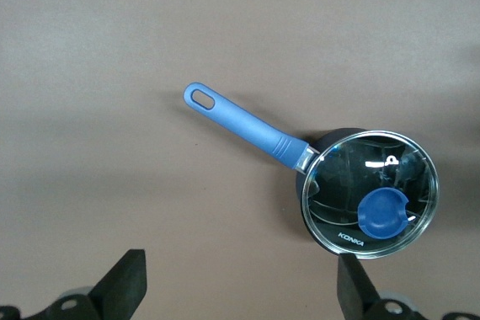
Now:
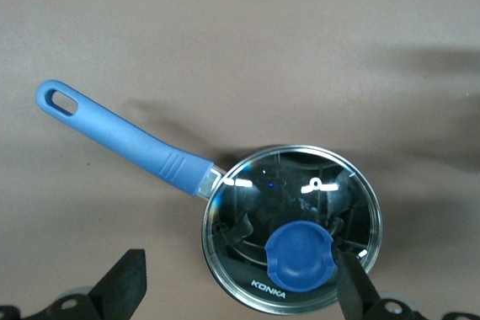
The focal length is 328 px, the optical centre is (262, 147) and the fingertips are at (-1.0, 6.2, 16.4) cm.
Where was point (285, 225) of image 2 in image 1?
[373, 190]
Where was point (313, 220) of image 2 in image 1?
[392, 186]
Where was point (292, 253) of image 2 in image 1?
[376, 211]
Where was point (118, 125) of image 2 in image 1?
[243, 116]
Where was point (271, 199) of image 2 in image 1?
[357, 171]
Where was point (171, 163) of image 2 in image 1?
[281, 145]
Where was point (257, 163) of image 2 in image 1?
[345, 144]
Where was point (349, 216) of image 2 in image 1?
[414, 184]
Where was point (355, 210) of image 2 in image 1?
[419, 179]
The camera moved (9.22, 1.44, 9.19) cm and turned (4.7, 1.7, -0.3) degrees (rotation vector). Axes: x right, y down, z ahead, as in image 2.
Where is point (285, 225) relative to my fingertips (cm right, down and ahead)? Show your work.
Same point in image 1: (373, 190)
Lens distortion: small
Without the rotation = (373, 190) rotated by (-4.7, -1.7, 0.3) degrees = (363, 218)
Parallax in x = 363 - 285 = 78 px
Pixels from centre = 363 - 262 = 101 px
Depth = (focal length * move right - pixels from centre * move ahead) / parallax = (328 * 9.22 - 101 * 9.19) / 78 = (3024.16 - 928.19) / 78 = 2095.97 / 78 = 26.9 cm
Right of the camera = (x - centre x) * depth / focal length = (285 - 262) * 26.9 / 328 = 1.9 cm
Down from the camera = (y - centre y) * depth / focal length = (225 - 147) * 26.9 / 328 = 6.4 cm
From the fingertips = (right, down, depth) - fingertips = (1.9, 6.4, 26.9) - (-1.0, 6.2, 16.4) = (2.9, 0.2, 10.5) cm
Between the fingers? no
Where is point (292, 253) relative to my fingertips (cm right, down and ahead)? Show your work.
Same point in image 1: (376, 211)
Lens distortion: small
Without the rotation = (376, 211) rotated by (-4.7, -1.7, 0.3) degrees = (367, 239)
Parallax in x = 367 - 292 = 75 px
Pixels from centre = 367 - 262 = 105 px
Depth = (focal length * move right - pixels from centre * move ahead) / parallax = (328 * 9.22 - 105 * 9.19) / 75 = (3024.16 - 964.95) / 75 = 2059.21 / 75 = 27.5 cm
Right of the camera = (x - centre x) * depth / focal length = (292 - 262) * 27.5 / 328 = 2.5 cm
Down from the camera = (y - centre y) * depth / focal length = (253 - 147) * 27.5 / 328 = 8.9 cm
From the fingertips = (right, down, depth) - fingertips = (2.5, 8.9, 27.5) - (-1.0, 6.2, 16.4) = (3.5, 2.7, 11.1) cm
Between the fingers? no
